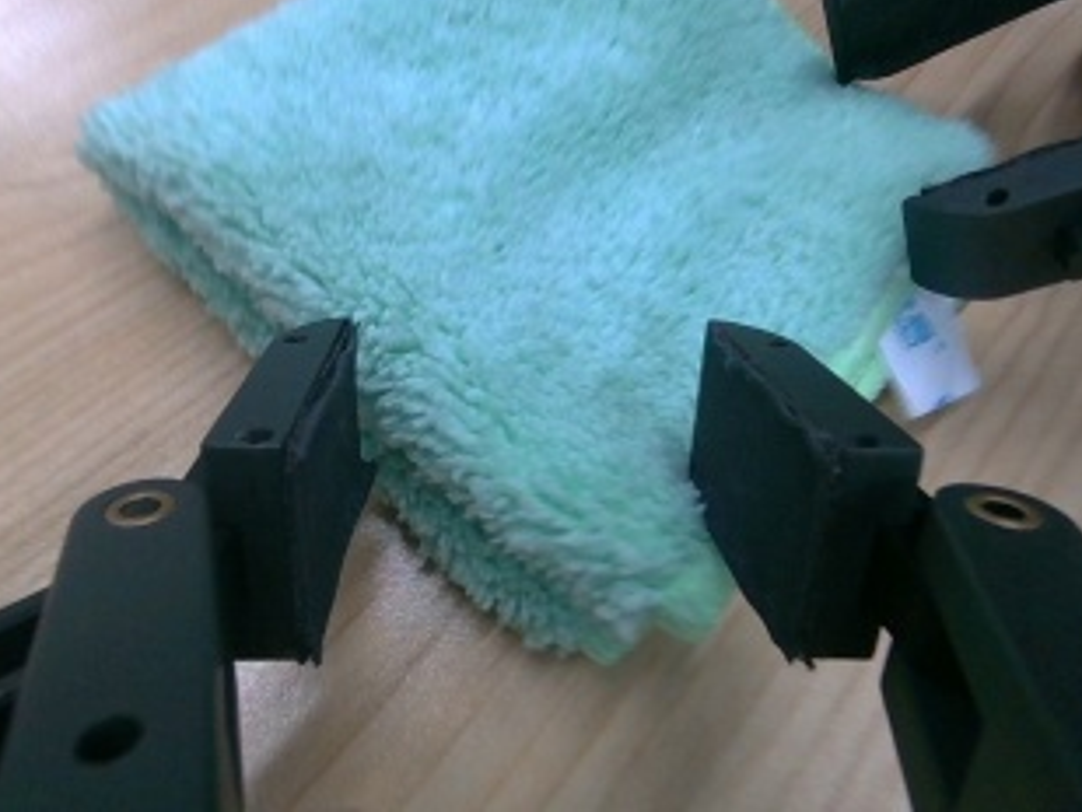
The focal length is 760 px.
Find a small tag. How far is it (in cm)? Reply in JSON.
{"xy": [926, 351], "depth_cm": 13.0}
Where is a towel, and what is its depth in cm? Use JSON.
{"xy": [526, 166], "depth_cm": 12.0}
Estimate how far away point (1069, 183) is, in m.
0.105
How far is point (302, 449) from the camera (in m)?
0.075
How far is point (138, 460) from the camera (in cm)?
12.2
